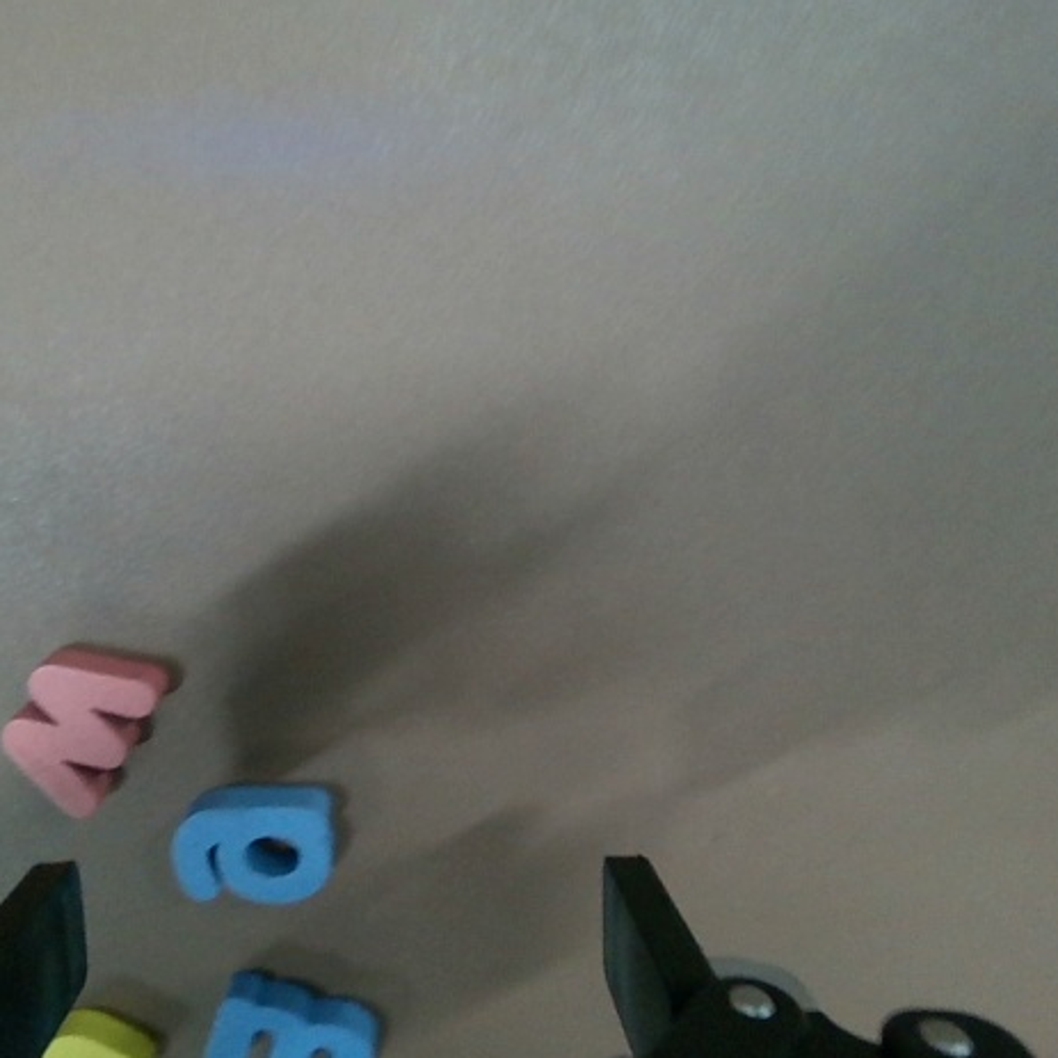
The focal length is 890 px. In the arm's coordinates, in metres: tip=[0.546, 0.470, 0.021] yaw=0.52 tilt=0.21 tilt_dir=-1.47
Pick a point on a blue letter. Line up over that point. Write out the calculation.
Blue letter: pixel (257, 842)
Spot straight below the gripper: (359, 801)
Error right in the picture ≈ -0.022 m
Error up in the picture ≈ -0.008 m
Picture right, in the arm's axes = (cos(yaw), sin(yaw)) = (cos(0.52), sin(0.52)) = (0.868, 0.497)
Picture up, in the arm's axes = (-sin(yaw), cos(yaw)) = (-0.497, 0.868)
Move = error right × picture right + error up × picture up = -0.022 × (0.868, 0.497) + (-0.008) × (-0.497, 0.868) = (-0.015, -0.018) m
Goal = tip + move = (0.546, 0.470) + (-0.015, -0.018) = (0.531, 0.452) m
Distance to move = √((-0.015)² + (-0.018)²) = 0.023 m
Lined up before moving (within 0.02 m)? 0.023 ≥ 0.02, so no
